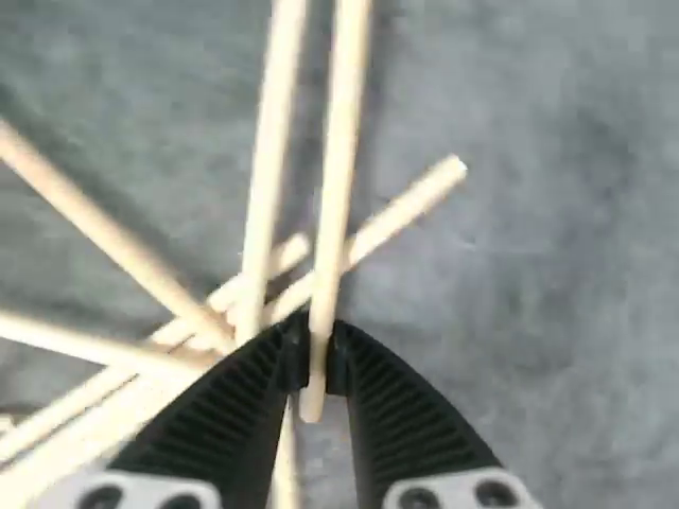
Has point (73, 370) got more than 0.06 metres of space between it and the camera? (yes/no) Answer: yes
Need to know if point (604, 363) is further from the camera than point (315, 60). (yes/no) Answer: yes
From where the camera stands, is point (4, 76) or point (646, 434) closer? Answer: Should be point (4, 76).
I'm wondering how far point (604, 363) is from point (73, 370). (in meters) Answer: Roughly 0.144 metres in a straight line.
